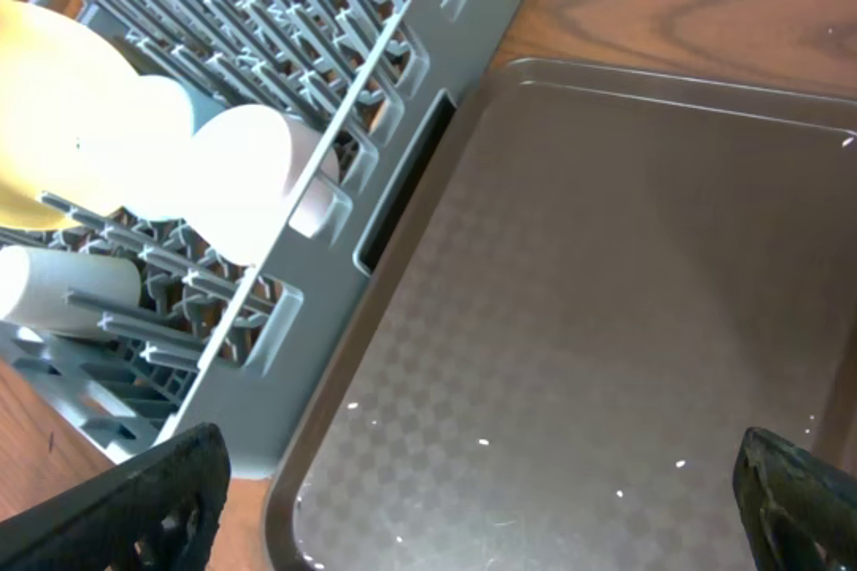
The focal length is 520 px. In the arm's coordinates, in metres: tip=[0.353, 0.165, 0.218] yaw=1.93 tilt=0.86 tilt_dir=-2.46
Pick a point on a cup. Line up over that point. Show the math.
Cup: pixel (29, 276)
Where the gripper would land: (615, 482)
Offset right in the picture ~ -0.393 m
Offset up in the picture ~ 0.139 m
Picture right, in the arm's axes = (cos(yaw), sin(yaw)) = (cos(1.93), sin(1.93)) = (-0.352, 0.936)
Picture up, in the arm's axes = (-sin(yaw), cos(yaw)) = (-0.936, -0.352)
Move = offset right * picture right + offset up * picture up = -0.393 * (-0.352, 0.936) + 0.139 * (-0.936, -0.352) = (0.008, -0.417) m
Target = tip + move = (0.353, 0.165) + (0.008, -0.417) = (0.361, -0.252) m
Distance to move = sqrt(0.008**2 + (-0.417)**2) = 0.417 m
Lined up to begin with (within 0.02 m)? 0.417 >= 0.02, so no
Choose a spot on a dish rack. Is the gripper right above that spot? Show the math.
Dish rack: pixel (237, 346)
Where the gripper would land: (615, 482)
Offset right in the picture ~ -0.210 m
Offset up in the picture ~ 0.077 m
Picture right, in the arm's axes = (cos(yaw), sin(yaw)) = (cos(1.93), sin(1.93)) = (-0.352, 0.936)
Picture up, in the arm's axes = (-sin(yaw), cos(yaw)) = (-0.936, -0.352)
Move = offset right * picture right + offset up * picture up = -0.210 * (-0.352, 0.936) + 0.077 * (-0.936, -0.352) = (0.002, -0.224) m
Target = tip + move = (0.353, 0.165) + (0.002, -0.224) = (0.355, -0.059) m
Distance to move = sqrt(0.002**2 + (-0.224)**2) = 0.224 m
Lined up (within 0.02 m)? 0.224 >= 0.02, so no
